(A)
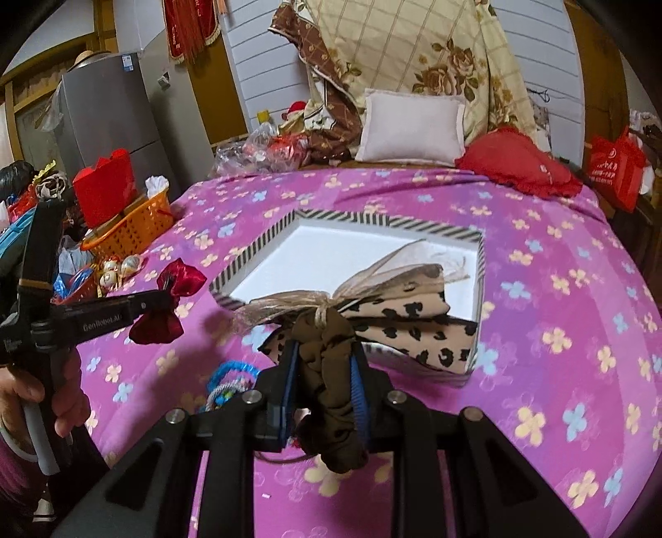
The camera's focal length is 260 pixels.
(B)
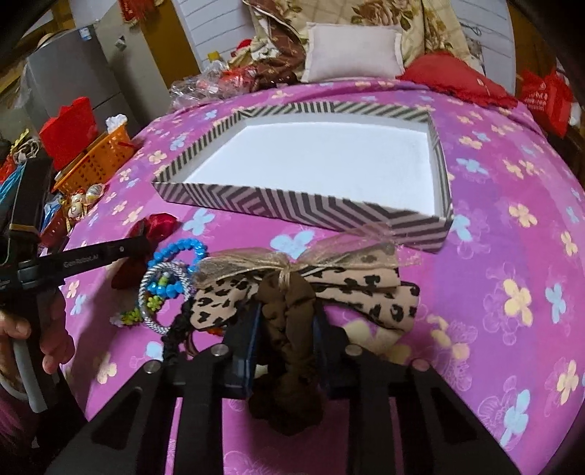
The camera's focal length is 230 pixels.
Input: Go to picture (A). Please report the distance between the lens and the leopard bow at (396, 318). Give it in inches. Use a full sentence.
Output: Judging by eye, the leopard bow at (396, 318) is 4.2 inches from the camera.
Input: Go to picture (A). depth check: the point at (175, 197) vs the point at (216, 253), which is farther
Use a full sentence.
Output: Of the point at (175, 197) and the point at (216, 253), the more remote from the camera is the point at (175, 197).
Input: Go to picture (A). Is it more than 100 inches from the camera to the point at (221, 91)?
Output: no
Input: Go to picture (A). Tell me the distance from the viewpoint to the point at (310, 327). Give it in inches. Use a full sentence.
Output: Judging by eye, the point at (310, 327) is 4.6 inches from the camera.
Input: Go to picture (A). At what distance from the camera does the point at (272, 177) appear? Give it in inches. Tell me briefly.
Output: The depth at the point at (272, 177) is 31.6 inches.
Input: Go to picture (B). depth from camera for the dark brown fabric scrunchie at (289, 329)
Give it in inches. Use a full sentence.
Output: The camera is separated from the dark brown fabric scrunchie at (289, 329) by 4.1 inches.
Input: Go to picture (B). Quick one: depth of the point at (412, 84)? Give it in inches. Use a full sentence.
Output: The point at (412, 84) lies at roughly 15.6 inches from the camera.
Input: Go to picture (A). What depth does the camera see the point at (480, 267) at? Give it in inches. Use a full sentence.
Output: The point at (480, 267) lies at roughly 10.3 inches from the camera.
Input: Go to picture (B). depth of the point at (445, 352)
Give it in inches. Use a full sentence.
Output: Seen from the camera, the point at (445, 352) lies at a depth of 3.8 inches.
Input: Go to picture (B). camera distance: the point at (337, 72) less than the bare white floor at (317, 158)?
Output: no
